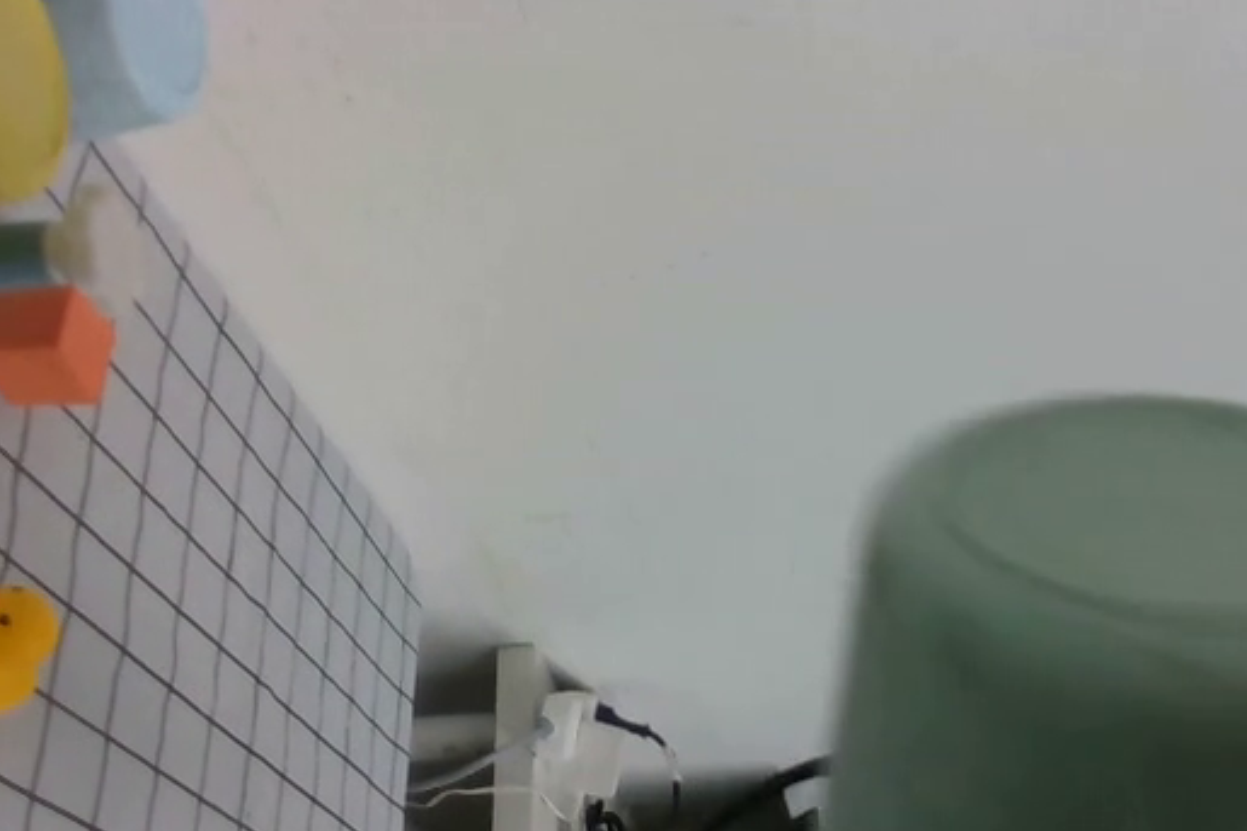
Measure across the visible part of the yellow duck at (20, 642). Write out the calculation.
Real size ≈ 4.5 cm
Edge pixels: (20, 587), (20, 703)
Size in the image = 703 - 587 = 116 px
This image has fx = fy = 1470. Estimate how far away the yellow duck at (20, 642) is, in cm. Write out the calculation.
Distance from the camera = focal length · real size / size in the image = 1470 · 4.5 / 116 = 57.0 cm
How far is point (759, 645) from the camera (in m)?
1.251
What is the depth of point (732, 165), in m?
0.733
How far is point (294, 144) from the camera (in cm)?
72.0
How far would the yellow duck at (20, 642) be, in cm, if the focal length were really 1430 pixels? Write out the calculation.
Distance from the camera = focal length · real size / size in the image = 1430 · 4.5 / 116 = 55.5 cm
